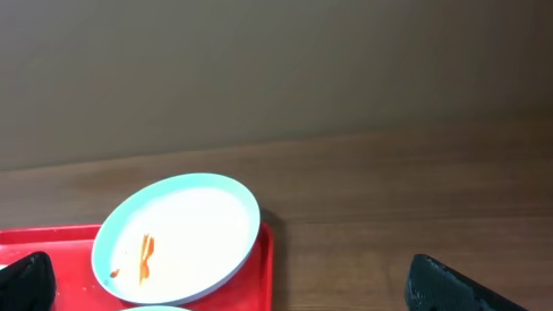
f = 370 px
Operator: If the camera turned toward the plate at pixel (x=177, y=235) and badly overshot, from which edge of the view would the plate at pixel (x=177, y=235) leave, left or right?
Robot: right
Operator: After spinning the image half a turn, is the plate at pixel (x=177, y=235) on the left-hand side?
Robot: no
